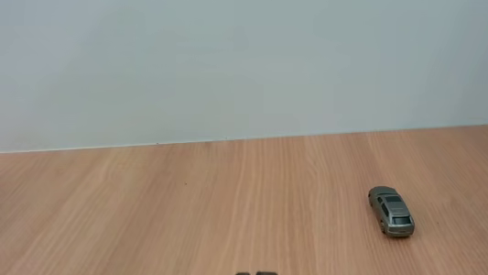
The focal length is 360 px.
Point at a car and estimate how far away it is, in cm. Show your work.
Pixel: (393, 211)
Edges: (377, 218), (405, 204)
Size in pixels = √((405 - 377)² + (218 - 204)²) = 31 px
Real size ≈ 2.8 cm
Depth = focal length × real size / size in pixels = 360 × 2.8 / 31 = 32.5 cm
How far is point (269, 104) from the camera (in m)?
0.463
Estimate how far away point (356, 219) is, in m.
0.338
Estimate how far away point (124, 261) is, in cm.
30.7
